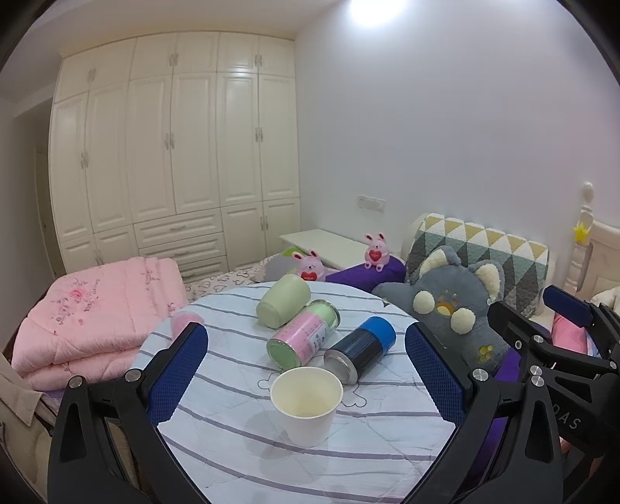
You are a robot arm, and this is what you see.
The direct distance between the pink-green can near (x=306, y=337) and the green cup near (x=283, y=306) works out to 4.4in.
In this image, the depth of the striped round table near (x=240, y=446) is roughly 8.3in.
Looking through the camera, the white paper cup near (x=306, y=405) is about 10.0in away.
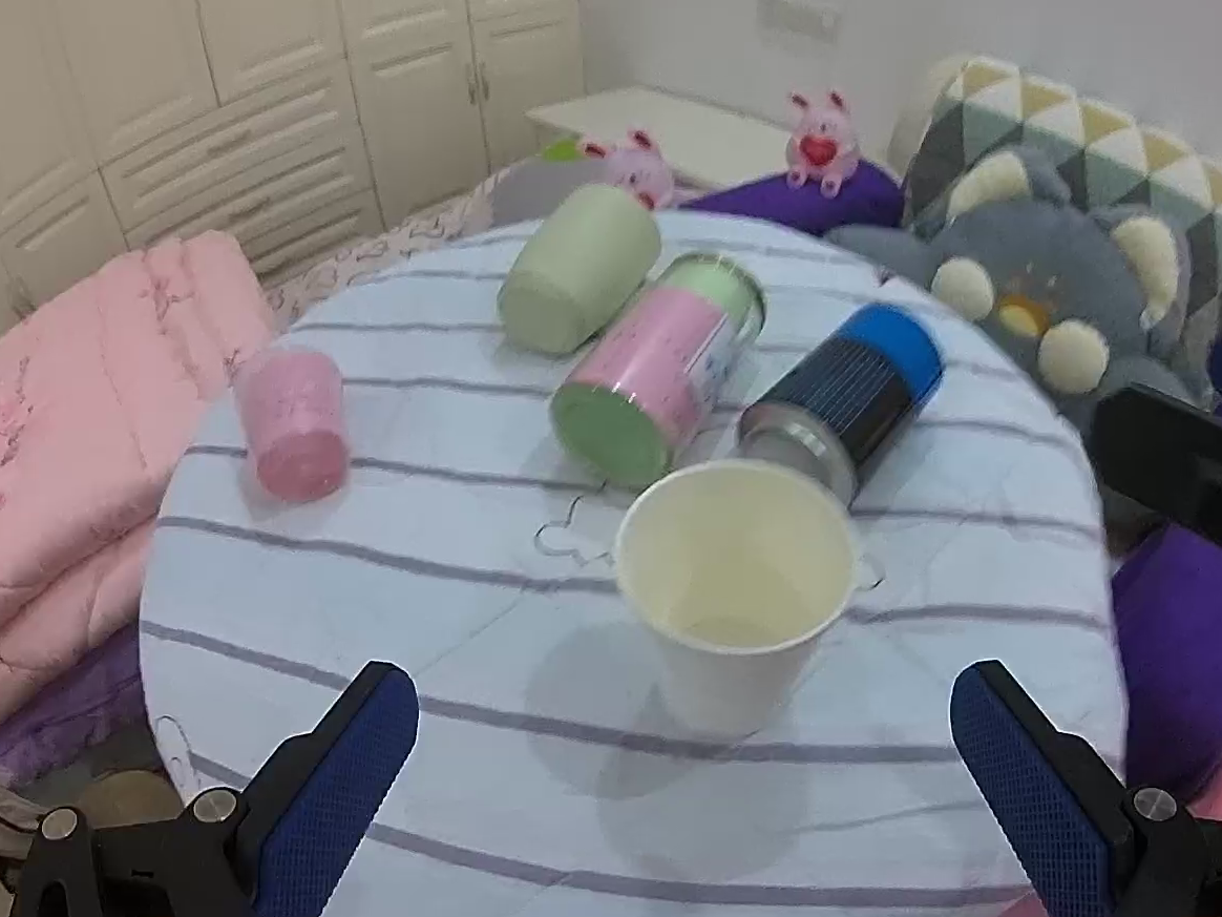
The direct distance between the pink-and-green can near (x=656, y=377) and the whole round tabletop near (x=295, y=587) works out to 8.2in.
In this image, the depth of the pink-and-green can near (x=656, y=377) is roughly 11.5in.
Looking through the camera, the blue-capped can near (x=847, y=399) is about 11.0in away.
